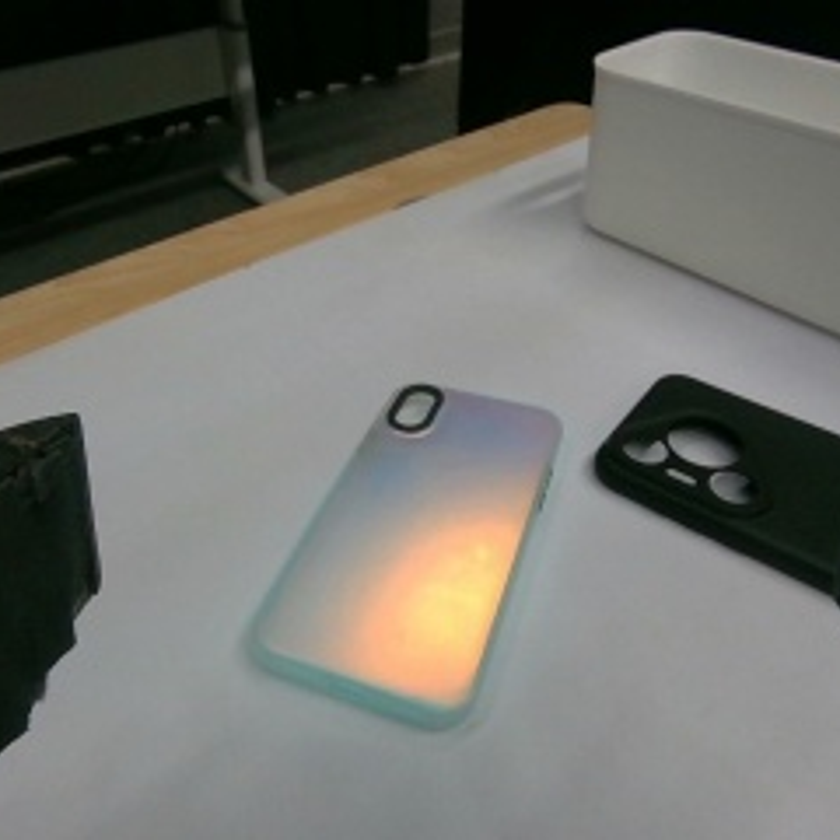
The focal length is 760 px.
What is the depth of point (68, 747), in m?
0.218
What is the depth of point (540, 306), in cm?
39.2
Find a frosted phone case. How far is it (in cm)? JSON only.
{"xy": [376, 621], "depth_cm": 24.2}
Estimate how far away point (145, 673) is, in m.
0.236
